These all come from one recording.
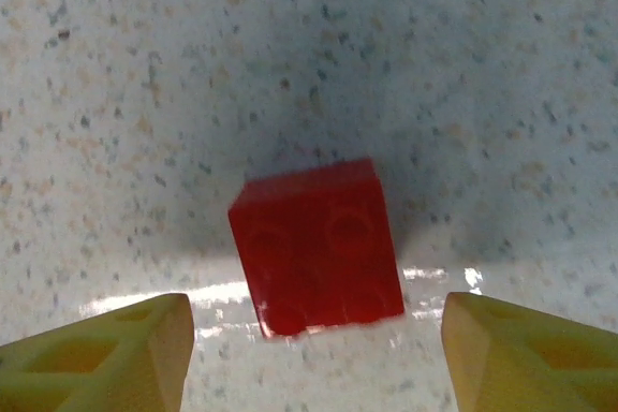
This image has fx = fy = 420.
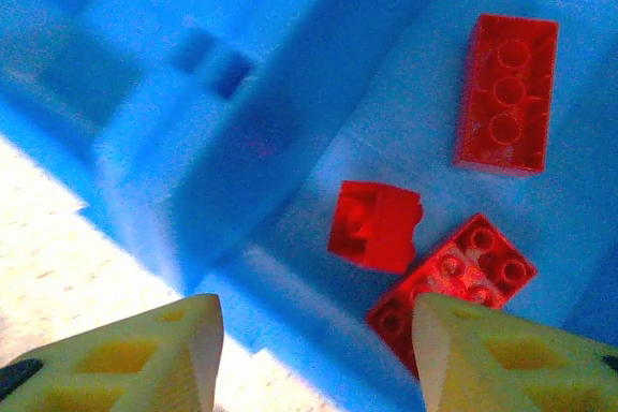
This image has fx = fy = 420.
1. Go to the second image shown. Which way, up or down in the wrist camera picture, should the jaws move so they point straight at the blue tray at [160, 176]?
up
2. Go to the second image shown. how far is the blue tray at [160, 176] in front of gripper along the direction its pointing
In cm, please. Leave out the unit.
1.1
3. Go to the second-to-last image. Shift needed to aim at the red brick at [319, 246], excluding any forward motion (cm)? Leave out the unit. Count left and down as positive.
(0.0, -2.0)
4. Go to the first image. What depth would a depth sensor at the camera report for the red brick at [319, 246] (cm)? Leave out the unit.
8.2
